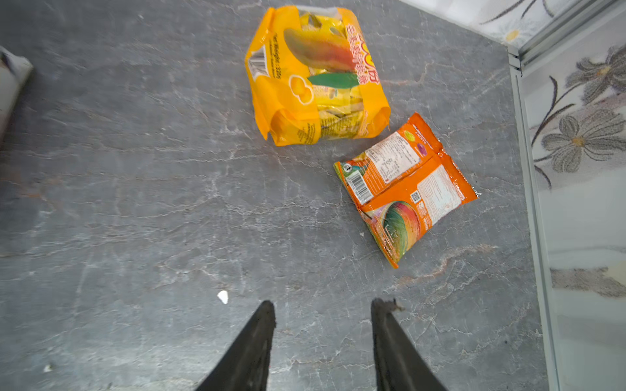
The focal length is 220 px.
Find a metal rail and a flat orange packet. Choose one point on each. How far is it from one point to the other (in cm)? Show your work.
Metal rail: pixel (528, 169), depth ~ 39.5 cm
Flat orange packet: pixel (406, 186), depth ~ 26.5 cm
Difference across the image ~ 27.0 cm
Depth difference = 39.5 - 26.5 = 13.0 cm
Total distance = sqrt(difference across the image**2 + depth difference**2) = sqrt(27.0**2 + 13.0**2) = 30.0 cm
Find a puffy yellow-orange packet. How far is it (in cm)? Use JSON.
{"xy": [315, 77], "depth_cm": 24.2}
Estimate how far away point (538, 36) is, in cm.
45.1
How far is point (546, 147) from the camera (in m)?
0.427
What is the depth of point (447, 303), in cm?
27.7
